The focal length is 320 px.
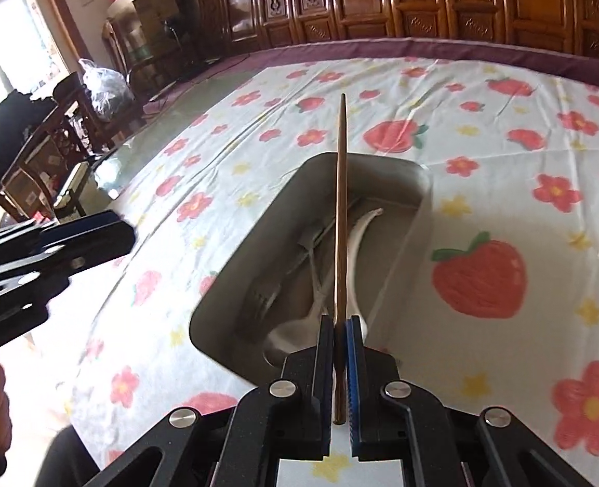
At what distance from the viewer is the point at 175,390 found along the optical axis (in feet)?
0.79

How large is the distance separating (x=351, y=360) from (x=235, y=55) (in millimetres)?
1817

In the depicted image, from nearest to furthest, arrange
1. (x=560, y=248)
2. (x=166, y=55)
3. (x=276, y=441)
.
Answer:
(x=276, y=441) < (x=560, y=248) < (x=166, y=55)

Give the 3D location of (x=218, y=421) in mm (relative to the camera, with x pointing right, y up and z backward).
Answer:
(-23, -48, -76)

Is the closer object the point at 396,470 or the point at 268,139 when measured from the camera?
the point at 396,470

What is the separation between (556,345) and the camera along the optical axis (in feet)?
0.53

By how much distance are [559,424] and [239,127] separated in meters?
0.58

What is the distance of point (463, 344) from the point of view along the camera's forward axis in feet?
0.63

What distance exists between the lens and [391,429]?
68 mm

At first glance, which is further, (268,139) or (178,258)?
(268,139)

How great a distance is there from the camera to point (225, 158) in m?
0.47

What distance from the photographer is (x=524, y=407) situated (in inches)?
5.79

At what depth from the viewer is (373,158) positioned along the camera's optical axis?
0.27 meters

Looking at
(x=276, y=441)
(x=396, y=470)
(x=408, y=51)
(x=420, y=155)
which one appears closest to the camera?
(x=276, y=441)

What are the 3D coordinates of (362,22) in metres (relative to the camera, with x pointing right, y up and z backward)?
(0.231, 0.921, -1.084)

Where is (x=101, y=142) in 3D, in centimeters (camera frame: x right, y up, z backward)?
(-99.8, 49.3, -131.5)

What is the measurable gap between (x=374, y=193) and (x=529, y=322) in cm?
18.2

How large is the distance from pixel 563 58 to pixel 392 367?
45.75 inches

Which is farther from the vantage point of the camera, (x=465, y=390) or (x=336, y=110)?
(x=336, y=110)

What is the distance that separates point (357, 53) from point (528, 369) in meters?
1.10

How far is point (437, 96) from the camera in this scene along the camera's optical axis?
413 mm

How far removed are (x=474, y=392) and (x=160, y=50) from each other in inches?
79.35

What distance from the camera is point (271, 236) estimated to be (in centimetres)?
27.2
